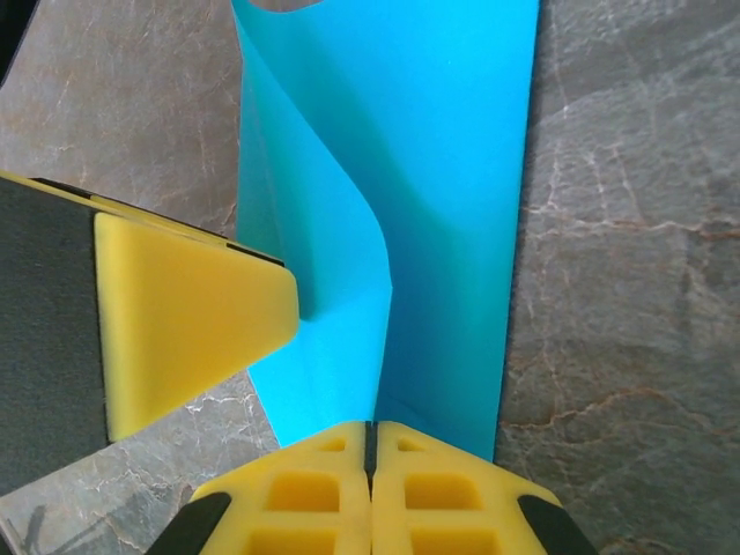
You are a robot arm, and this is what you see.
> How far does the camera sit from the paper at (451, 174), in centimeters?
9.3 cm
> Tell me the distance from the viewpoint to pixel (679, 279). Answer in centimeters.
7.1 cm
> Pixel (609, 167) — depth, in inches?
3.0 in
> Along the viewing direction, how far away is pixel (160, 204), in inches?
7.0 in
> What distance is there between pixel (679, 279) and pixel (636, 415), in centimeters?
2.4 cm
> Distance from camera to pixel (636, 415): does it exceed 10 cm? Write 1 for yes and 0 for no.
0
